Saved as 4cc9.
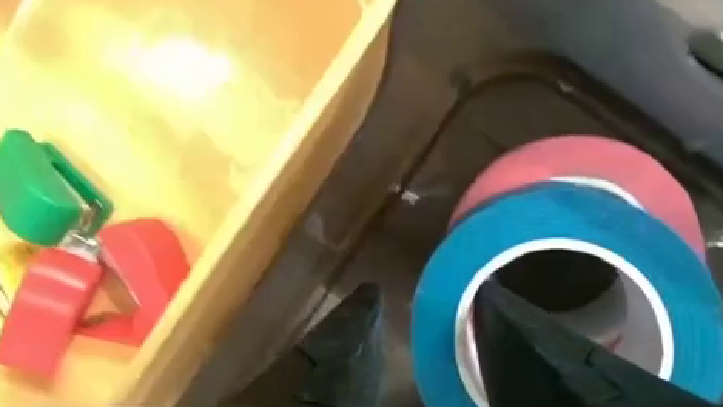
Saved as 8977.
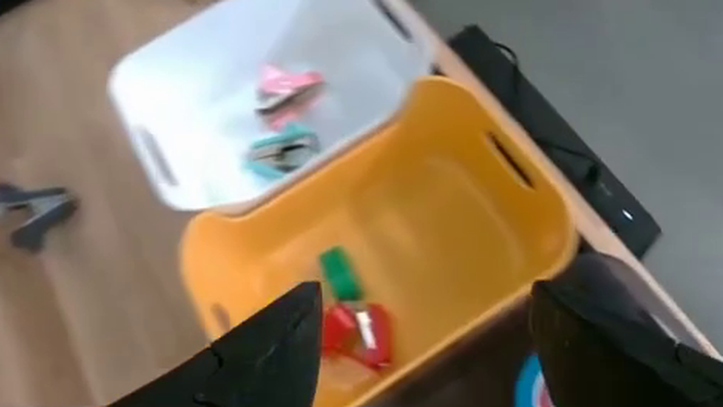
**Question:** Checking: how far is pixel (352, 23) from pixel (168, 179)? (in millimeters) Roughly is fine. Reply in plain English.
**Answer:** They're about 197 millimetres apart.

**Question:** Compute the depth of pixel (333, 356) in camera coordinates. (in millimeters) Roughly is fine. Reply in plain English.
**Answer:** About 330 millimetres from the camera.

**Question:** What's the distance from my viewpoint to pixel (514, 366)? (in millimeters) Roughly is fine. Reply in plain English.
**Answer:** Maybe 311 millimetres.

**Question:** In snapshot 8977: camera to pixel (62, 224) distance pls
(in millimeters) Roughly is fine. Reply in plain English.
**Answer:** Close to 413 millimetres.

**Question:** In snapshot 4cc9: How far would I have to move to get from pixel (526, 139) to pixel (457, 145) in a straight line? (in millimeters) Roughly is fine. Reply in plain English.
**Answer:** Looks like 20 millimetres.

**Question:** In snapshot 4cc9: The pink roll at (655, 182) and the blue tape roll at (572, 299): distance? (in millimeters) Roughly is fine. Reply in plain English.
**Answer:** About 43 millimetres.

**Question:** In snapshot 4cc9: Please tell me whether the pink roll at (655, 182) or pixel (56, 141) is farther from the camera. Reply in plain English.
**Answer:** Probably pixel (56, 141).

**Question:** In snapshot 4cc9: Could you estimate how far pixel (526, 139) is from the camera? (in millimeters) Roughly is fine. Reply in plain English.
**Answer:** Somewhere near 141 millimetres.

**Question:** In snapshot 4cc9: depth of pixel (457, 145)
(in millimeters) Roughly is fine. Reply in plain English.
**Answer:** Somewhere near 146 millimetres.

